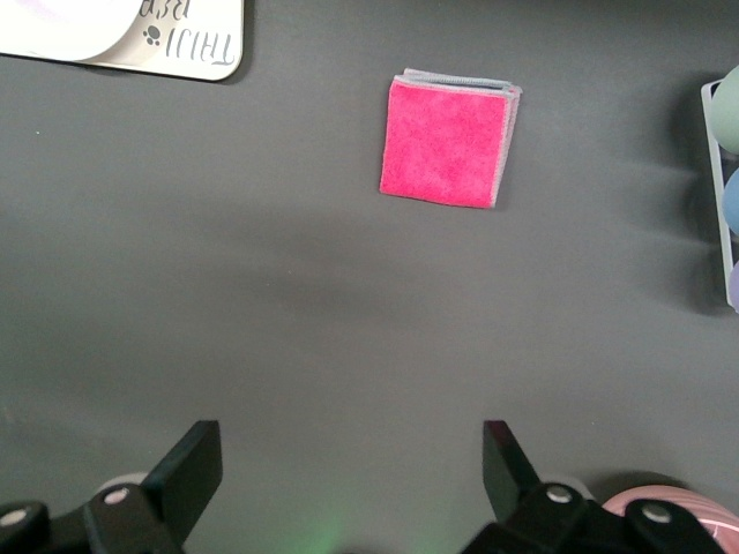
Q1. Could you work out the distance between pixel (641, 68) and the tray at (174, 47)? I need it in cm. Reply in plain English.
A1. Pixel (641, 68) and the tray at (174, 47) are 47.1 centimetres apart.

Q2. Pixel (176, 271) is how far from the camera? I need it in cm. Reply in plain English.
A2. The camera is separated from pixel (176, 271) by 56.6 centimetres.

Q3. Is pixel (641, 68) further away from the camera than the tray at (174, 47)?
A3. No

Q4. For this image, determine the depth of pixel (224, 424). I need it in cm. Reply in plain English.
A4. Looking through the camera, pixel (224, 424) is about 62.3 centimetres away.

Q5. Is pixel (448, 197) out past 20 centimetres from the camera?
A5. Yes

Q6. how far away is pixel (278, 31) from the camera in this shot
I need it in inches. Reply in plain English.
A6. Relative to the camera, pixel (278, 31) sits at a depth of 18.0 inches.

